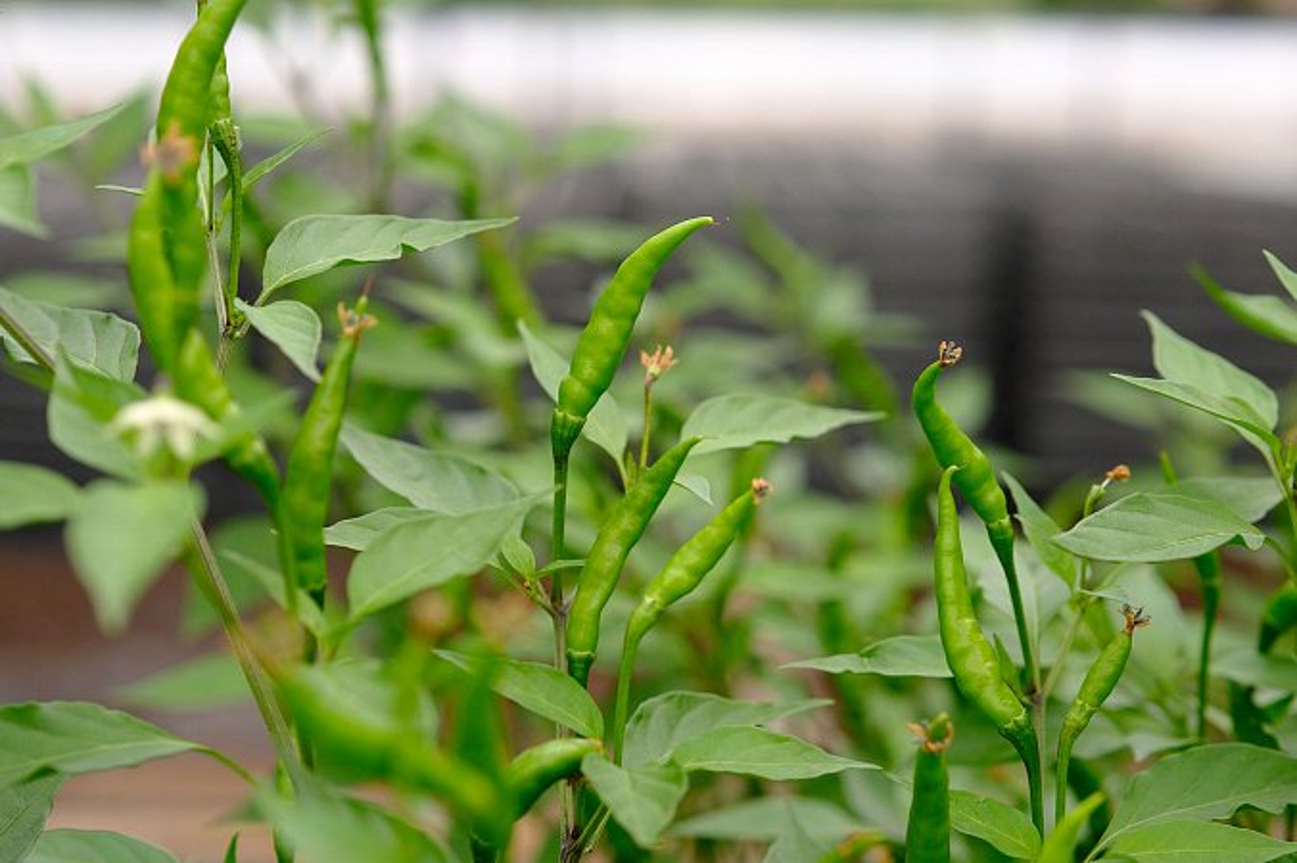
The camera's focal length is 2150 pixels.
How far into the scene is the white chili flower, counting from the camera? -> about 365 mm
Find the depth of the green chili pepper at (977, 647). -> about 413 mm
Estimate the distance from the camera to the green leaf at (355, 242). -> about 427 mm
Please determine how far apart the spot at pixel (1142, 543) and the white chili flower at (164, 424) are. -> about 191 mm
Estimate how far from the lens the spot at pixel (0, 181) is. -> about 394 mm
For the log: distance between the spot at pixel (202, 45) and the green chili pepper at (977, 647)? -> about 183 mm
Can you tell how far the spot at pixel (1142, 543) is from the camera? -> about 424 mm
